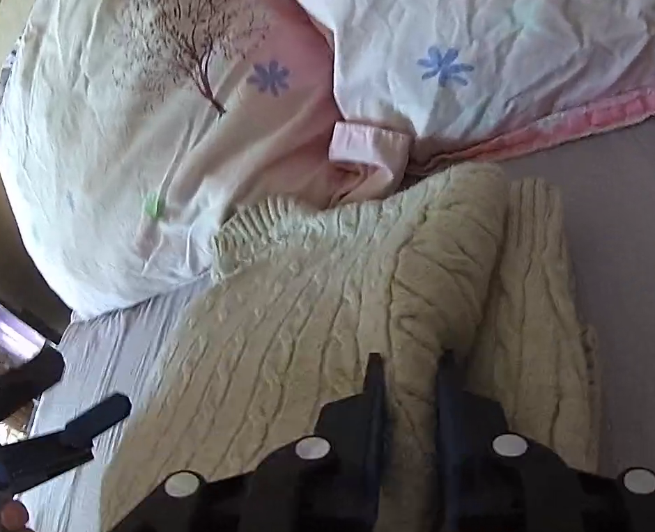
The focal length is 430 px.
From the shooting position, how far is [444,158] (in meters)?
0.239

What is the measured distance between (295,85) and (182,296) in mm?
217

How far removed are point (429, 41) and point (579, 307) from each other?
0.133m

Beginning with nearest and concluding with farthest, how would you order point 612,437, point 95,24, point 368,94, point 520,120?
point 612,437, point 520,120, point 368,94, point 95,24

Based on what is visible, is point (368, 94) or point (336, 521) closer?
point (336, 521)

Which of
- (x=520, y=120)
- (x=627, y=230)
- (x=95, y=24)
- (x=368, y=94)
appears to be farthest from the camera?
(x=95, y=24)

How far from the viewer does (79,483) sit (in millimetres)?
325

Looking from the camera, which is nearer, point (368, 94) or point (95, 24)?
point (368, 94)

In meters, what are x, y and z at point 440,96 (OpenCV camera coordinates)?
(0.052, -0.083, 0.192)

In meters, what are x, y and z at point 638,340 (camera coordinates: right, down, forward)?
(0.105, 0.026, 0.117)

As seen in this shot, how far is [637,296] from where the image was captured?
0.414 feet

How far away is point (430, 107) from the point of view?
0.658 ft

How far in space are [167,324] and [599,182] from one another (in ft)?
1.144

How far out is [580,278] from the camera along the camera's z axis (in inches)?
5.83

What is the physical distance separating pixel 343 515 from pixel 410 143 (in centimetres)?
20.2

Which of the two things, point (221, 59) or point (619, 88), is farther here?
point (221, 59)

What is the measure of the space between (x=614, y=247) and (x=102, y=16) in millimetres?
341

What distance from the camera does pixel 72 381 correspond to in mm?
494

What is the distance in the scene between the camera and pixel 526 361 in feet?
0.375

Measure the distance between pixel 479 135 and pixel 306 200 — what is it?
11.5 centimetres

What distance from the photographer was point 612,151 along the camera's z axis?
0.172m

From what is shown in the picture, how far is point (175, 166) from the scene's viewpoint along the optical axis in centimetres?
28.8

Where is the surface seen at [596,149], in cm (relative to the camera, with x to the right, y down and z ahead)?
(13.3, -6.0, 17.9)
